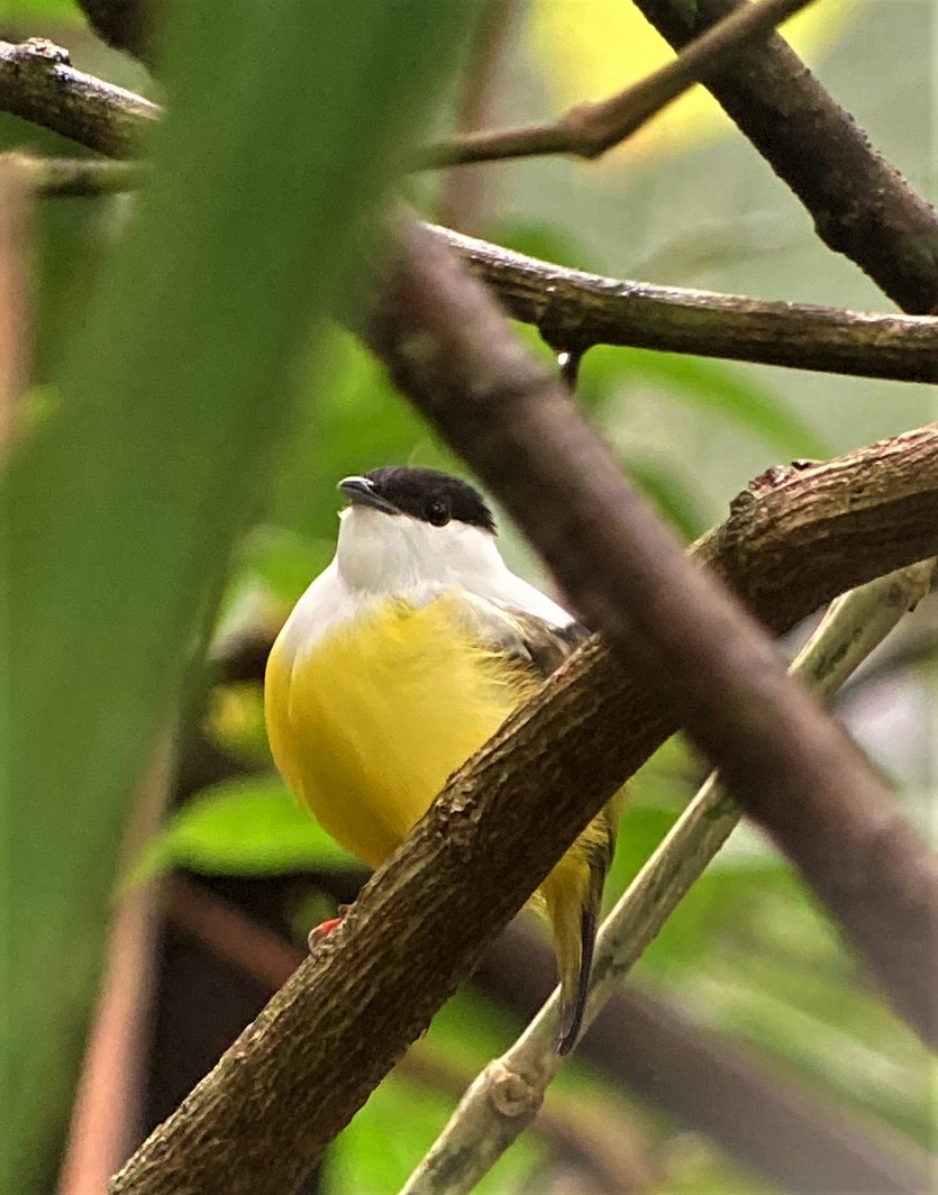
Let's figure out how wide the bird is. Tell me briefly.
The width of the bird is 5.4 centimeters.
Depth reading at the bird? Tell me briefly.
The bird appears at a camera distance of 36.8 centimeters.
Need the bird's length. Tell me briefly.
End to end, the bird spans about 9.8 centimeters.
